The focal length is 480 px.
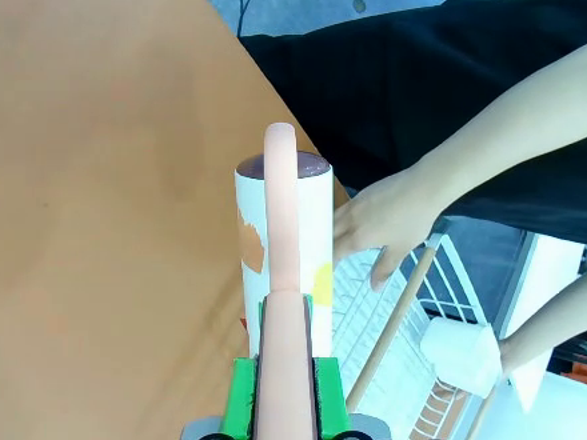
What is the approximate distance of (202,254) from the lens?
476 millimetres

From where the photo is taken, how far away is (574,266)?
155.5 centimetres

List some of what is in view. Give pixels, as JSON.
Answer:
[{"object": "roller", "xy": [316, 230]}]

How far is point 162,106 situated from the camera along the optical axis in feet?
1.406

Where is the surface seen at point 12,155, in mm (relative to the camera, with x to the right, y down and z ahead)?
(-220, -55, 335)

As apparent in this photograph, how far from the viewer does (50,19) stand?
0.342 meters

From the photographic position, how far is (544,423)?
4.793 feet

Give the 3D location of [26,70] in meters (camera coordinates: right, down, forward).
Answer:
(-0.212, -0.124, 0.335)

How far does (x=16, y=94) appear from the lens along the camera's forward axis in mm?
332

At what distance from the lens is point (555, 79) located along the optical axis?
0.383m

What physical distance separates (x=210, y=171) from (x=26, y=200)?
0.185 metres

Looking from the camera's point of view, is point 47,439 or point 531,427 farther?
point 531,427

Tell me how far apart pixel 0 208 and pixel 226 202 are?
22.7 cm

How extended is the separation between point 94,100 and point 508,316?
1.050 metres

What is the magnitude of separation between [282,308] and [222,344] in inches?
14.70

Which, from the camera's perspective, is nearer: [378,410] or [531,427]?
[378,410]

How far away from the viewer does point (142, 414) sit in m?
0.438

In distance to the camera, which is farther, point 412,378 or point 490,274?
point 490,274
